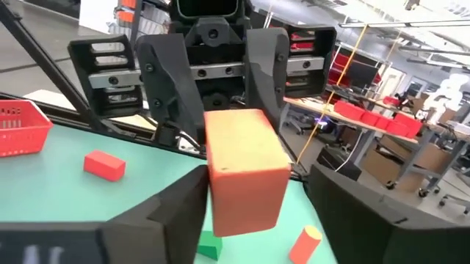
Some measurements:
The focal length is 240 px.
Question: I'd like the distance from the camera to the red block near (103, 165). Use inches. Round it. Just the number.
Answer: 15

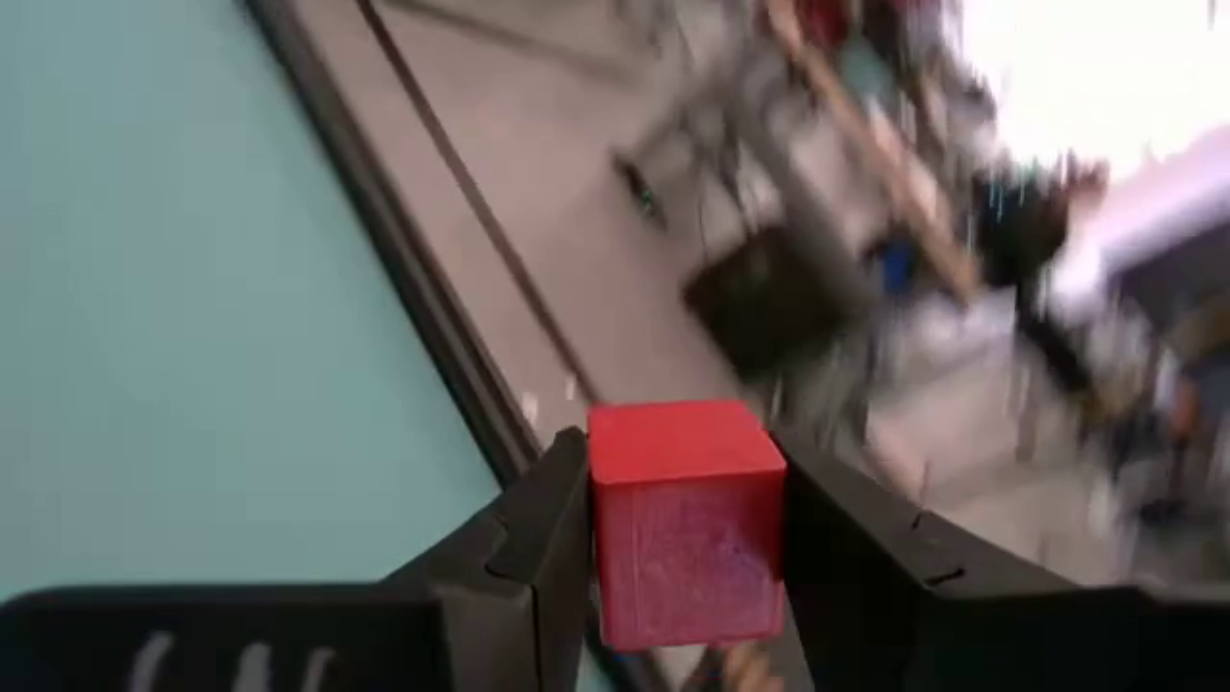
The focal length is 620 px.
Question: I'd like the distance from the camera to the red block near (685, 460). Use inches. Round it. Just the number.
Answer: 4

